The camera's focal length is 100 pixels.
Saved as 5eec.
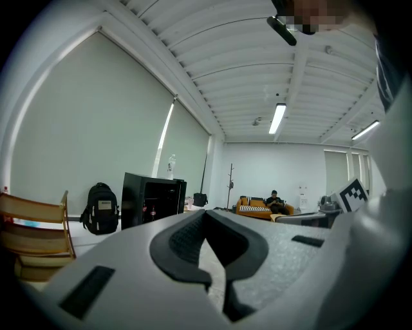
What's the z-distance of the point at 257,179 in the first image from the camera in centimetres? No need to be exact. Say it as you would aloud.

Three hundred forty centimetres.

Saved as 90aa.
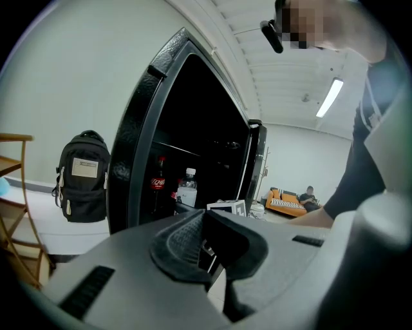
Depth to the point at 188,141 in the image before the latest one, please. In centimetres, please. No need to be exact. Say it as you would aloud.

Two hundred twenty-four centimetres.

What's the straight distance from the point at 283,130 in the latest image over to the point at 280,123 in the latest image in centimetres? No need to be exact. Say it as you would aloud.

Twenty-six centimetres.

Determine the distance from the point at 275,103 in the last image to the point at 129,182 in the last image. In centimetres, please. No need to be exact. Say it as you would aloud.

Three hundred forty-nine centimetres.

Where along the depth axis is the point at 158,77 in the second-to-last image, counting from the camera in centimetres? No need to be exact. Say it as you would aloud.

One hundred twenty-one centimetres.

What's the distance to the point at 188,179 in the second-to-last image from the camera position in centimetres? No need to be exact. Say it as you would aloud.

Two hundred thirty-four centimetres.

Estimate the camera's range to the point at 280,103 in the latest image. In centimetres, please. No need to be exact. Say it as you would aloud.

Two hundred eleven centimetres.

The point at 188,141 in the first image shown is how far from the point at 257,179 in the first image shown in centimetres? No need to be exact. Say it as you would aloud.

Two hundred eighty-six centimetres.

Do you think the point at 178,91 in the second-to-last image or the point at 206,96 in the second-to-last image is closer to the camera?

The point at 178,91 in the second-to-last image.

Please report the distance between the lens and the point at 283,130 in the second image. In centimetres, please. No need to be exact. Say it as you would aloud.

Two hundred seventy-seven centimetres.

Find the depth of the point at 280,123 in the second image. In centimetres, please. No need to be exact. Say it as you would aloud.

Two hundred seventy-four centimetres.

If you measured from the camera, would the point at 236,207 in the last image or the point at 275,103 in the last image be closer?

The point at 236,207 in the last image.

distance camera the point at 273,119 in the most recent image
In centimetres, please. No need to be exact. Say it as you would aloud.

Two hundred eighty-nine centimetres.

